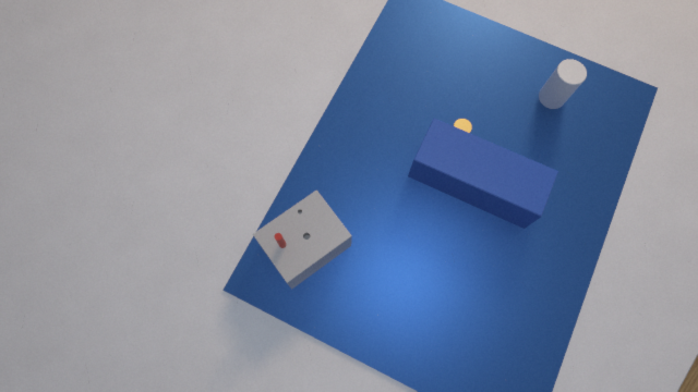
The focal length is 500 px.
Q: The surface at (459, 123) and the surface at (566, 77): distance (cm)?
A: 14.2
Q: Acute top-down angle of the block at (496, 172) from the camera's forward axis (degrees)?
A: 66
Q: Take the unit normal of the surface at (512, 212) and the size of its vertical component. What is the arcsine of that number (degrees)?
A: 0
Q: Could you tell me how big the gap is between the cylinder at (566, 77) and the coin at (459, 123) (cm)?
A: 10.4
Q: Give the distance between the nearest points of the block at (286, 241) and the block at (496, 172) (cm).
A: 11.4
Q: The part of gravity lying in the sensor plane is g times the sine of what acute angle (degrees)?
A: 18
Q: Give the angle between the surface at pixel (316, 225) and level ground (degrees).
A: 0
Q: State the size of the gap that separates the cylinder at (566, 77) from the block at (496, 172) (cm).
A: 11.3
